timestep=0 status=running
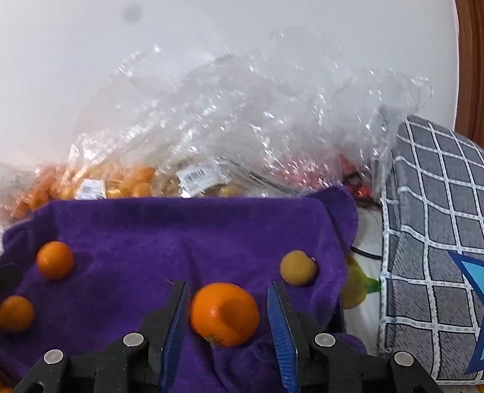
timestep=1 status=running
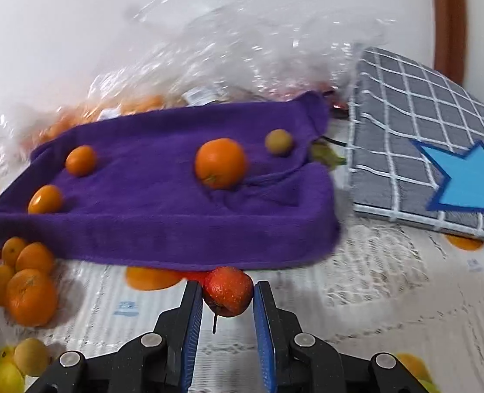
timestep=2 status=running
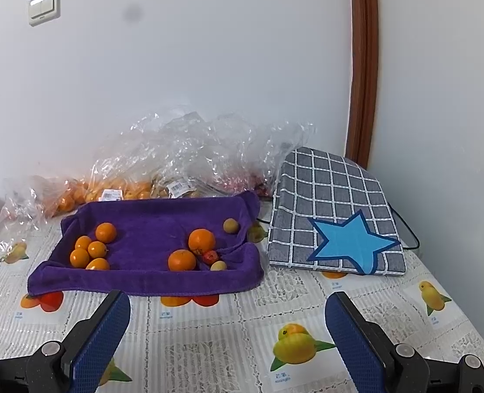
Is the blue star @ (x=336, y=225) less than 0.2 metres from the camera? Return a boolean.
false
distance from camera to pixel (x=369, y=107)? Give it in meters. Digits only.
0.651
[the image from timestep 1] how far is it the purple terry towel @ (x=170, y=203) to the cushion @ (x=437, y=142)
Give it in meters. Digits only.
0.282
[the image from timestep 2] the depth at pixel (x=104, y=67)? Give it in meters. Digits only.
0.535
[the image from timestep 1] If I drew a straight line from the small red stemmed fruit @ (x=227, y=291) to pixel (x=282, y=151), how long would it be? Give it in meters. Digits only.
0.177
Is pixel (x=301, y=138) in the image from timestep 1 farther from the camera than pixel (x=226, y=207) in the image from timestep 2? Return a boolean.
false
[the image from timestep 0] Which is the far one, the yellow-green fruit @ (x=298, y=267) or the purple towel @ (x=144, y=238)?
purple towel
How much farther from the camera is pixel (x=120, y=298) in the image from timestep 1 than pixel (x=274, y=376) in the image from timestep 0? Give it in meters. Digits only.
0.024
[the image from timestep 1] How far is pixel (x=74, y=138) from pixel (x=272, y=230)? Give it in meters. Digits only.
0.344
